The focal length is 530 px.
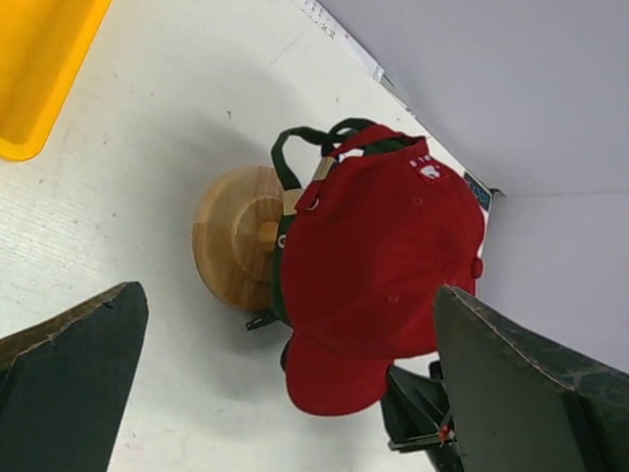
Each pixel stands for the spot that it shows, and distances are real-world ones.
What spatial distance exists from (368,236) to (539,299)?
663 mm

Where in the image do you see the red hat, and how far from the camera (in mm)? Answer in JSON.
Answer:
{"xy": [378, 248], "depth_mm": 372}

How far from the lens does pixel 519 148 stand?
854mm

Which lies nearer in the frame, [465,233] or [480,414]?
[480,414]

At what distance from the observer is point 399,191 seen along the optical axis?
1.254ft

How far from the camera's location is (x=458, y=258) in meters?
0.39

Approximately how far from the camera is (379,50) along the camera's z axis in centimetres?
71.4

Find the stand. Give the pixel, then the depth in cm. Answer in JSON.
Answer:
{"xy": [234, 237], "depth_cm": 52.8}

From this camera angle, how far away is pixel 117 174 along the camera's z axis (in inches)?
18.34

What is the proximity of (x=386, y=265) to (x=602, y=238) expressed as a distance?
2.233 ft

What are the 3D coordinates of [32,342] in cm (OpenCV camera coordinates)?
(-5.3, 2.0, 9.7)

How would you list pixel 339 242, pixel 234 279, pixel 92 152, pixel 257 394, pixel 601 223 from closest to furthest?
pixel 339 242, pixel 92 152, pixel 234 279, pixel 257 394, pixel 601 223

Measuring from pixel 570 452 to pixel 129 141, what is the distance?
18.27 inches

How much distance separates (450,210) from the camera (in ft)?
1.28

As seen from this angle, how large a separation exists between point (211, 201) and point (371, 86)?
0.32 metres

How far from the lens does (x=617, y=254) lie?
86.9cm

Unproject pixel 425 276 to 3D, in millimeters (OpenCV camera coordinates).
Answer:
(79, 29, 380)

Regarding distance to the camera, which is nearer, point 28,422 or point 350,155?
point 28,422

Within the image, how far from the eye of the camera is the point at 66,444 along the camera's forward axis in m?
0.10
